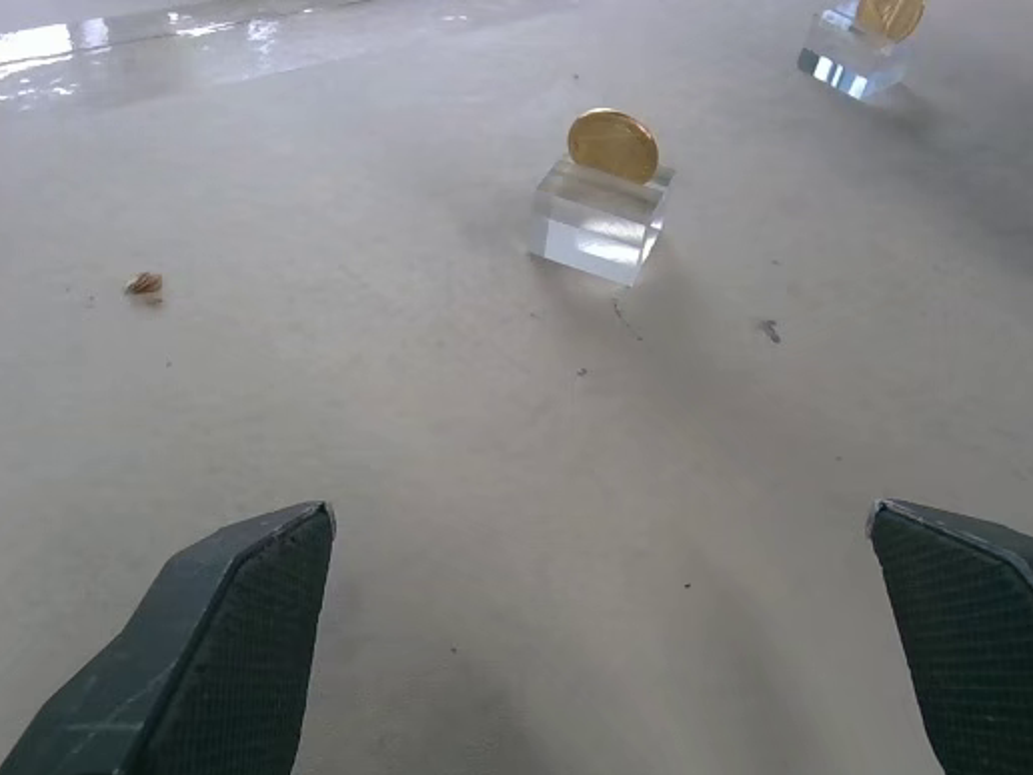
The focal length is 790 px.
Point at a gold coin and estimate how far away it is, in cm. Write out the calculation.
Location: (607, 141)
Edges: (572, 129), (657, 156)
Apparent size = sqrt((657 - 572)^2 + (156 - 129)^2) = 89 px
Actual size: about 2.4 cm
Depth = focal length * actual size / apparent size = 790 * 2.4 / 89 = 21.3 cm
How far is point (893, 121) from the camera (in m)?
0.281
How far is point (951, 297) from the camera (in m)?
0.216
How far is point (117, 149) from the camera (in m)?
0.210
